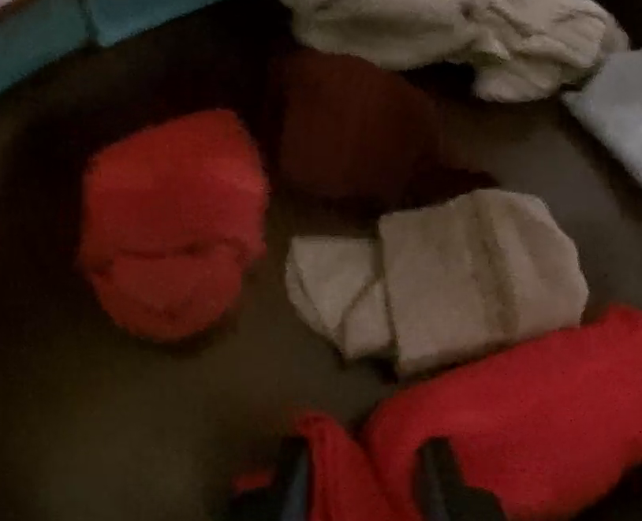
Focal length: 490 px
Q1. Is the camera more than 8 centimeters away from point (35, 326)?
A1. yes

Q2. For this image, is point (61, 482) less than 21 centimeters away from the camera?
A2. yes

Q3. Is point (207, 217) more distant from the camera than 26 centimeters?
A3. no

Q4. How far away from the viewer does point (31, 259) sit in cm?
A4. 16.0

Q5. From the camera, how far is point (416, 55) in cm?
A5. 17.8

